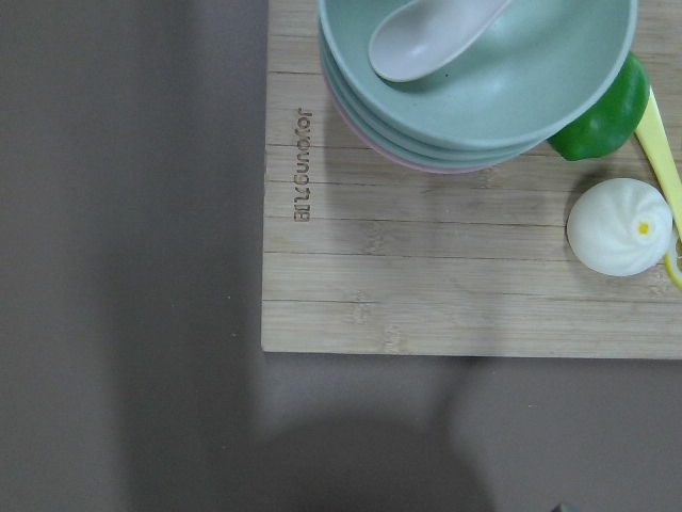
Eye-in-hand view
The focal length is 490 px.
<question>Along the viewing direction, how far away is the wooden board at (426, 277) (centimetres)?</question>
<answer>Around 31.7 cm.</answer>
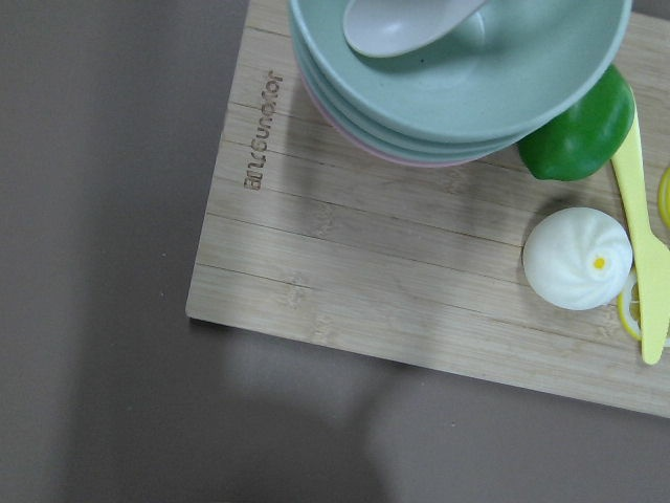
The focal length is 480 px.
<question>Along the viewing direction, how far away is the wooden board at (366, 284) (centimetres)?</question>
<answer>Around 29.8 cm.</answer>
